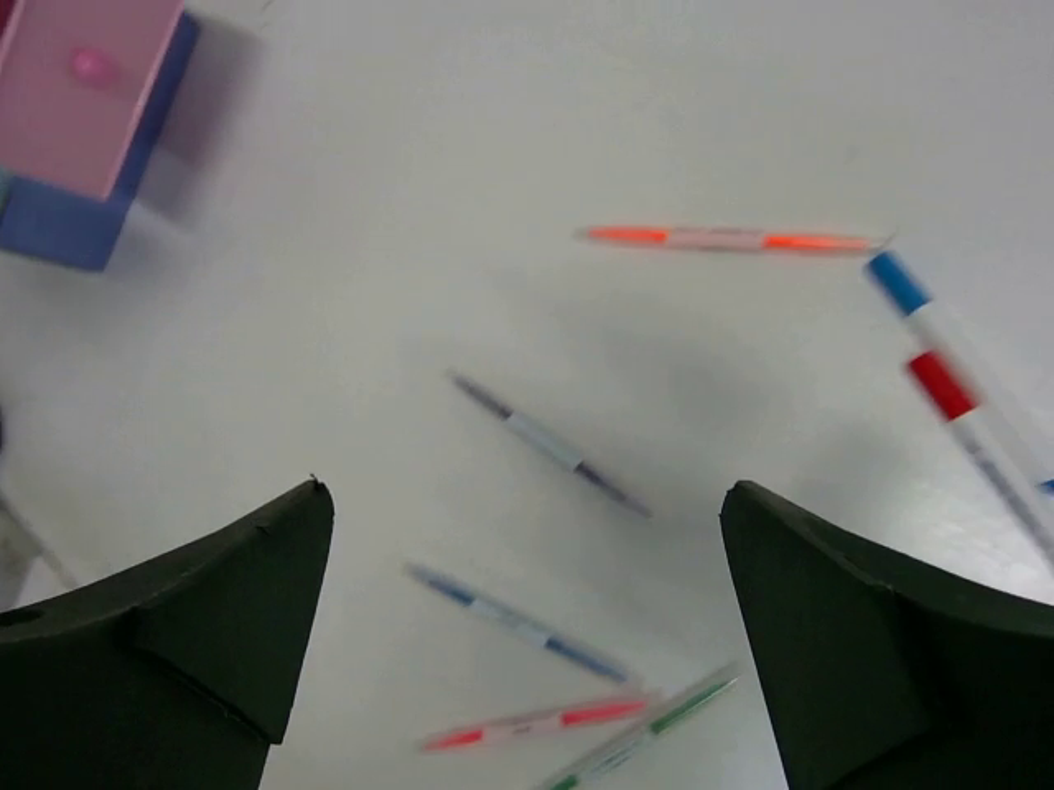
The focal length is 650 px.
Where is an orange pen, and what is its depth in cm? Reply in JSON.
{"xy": [736, 239], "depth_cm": 31.9}
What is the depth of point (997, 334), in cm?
27.3
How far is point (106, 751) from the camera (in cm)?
7.0
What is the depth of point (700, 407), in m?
0.322
